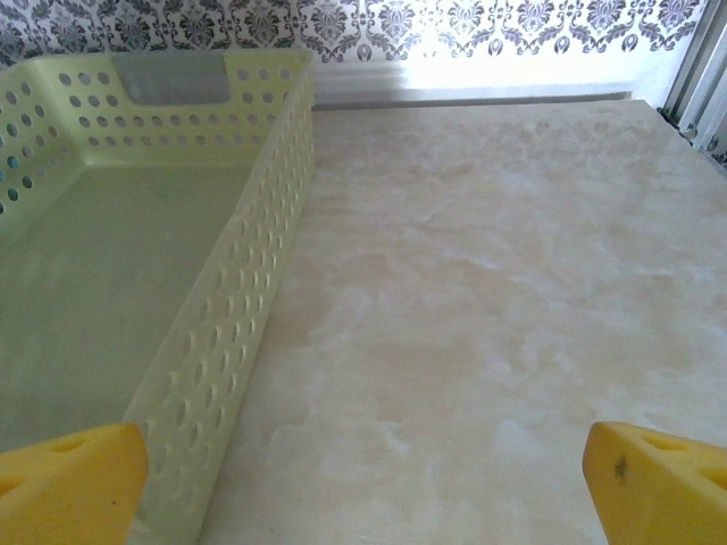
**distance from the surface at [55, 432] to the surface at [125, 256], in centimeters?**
11.7 cm

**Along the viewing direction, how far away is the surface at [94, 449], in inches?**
3.0 in

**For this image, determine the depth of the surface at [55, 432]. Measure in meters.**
0.193 m

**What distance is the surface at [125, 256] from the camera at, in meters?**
0.276 m

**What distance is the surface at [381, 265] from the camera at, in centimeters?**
26.4 cm

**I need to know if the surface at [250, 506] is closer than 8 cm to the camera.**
no

